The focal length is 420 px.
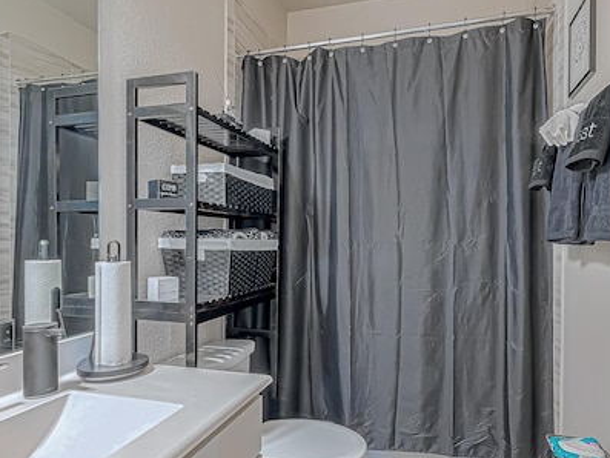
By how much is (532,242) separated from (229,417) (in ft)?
4.50

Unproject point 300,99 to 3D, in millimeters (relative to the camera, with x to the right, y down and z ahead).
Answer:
(-13, -604, 1996)

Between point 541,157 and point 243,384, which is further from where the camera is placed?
point 541,157

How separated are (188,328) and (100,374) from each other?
0.28 m

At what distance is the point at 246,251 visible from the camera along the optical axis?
5.21 ft

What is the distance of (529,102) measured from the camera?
1666 mm

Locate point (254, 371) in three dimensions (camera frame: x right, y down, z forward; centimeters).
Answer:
(-23, 66, 192)

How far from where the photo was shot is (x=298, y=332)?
6.29ft

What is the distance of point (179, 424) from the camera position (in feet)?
2.53

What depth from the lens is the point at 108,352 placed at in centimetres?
106

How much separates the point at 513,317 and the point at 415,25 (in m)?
1.62

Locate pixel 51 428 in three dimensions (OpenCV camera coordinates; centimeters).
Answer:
(-53, 42, 90)

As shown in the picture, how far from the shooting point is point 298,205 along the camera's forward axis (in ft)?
6.37

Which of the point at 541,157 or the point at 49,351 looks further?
the point at 541,157

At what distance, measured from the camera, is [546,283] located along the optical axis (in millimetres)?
1628

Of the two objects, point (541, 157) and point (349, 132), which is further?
point (349, 132)

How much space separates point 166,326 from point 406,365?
1004 mm

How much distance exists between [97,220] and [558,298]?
161 cm

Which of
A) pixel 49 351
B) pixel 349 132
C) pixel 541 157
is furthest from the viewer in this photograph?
pixel 349 132

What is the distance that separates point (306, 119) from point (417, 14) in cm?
93

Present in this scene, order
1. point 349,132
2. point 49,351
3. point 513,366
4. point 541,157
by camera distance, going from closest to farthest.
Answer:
point 49,351
point 541,157
point 513,366
point 349,132

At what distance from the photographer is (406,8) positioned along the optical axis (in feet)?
7.54

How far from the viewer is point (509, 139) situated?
169 cm
